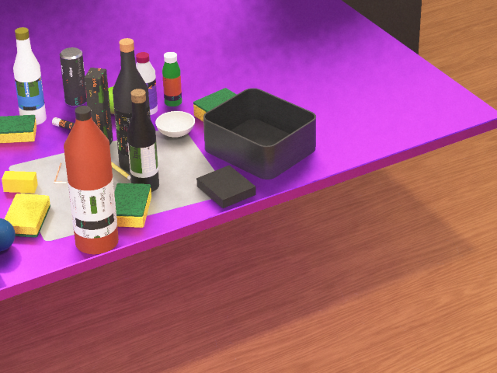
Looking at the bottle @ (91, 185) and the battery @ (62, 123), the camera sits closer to the bottle.
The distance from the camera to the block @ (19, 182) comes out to 2.74m.
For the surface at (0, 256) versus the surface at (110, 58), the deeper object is the surface at (110, 58).
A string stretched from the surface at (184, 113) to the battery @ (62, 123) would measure 0.28m.
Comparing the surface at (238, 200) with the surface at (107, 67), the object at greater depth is the surface at (107, 67).
